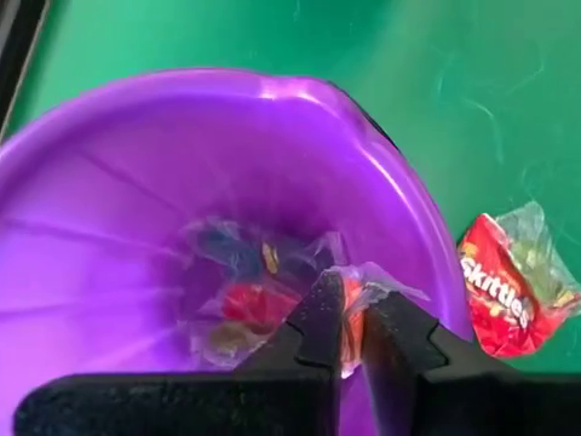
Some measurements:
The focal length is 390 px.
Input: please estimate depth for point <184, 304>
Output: About 239 mm.
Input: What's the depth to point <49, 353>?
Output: About 157 mm.
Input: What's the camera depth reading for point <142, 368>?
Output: About 209 mm.
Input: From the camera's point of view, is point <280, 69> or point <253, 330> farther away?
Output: Point <280, 69>.
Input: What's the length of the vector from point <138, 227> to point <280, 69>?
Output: About 143 mm.
